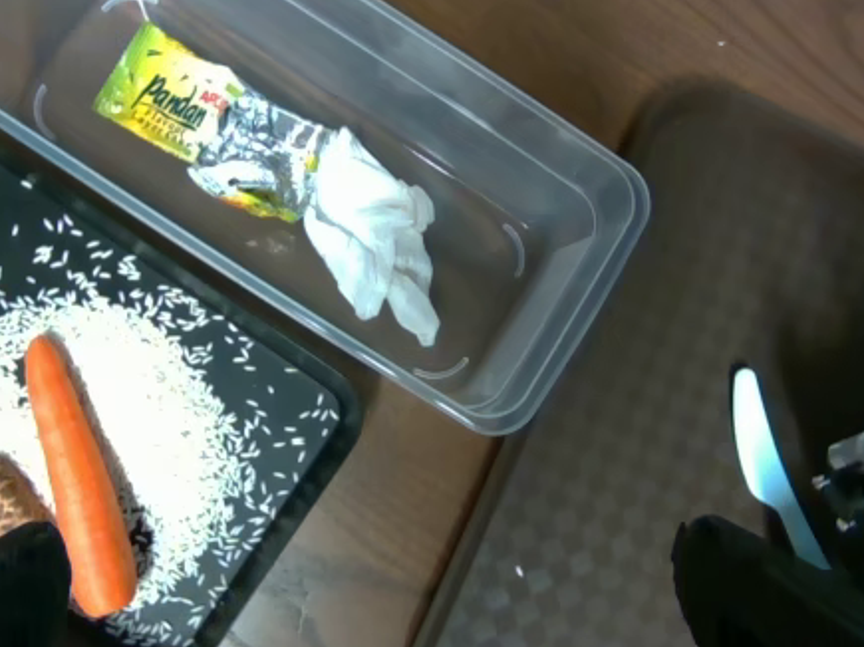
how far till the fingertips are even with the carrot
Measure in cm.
16.8 cm

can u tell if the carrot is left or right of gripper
left

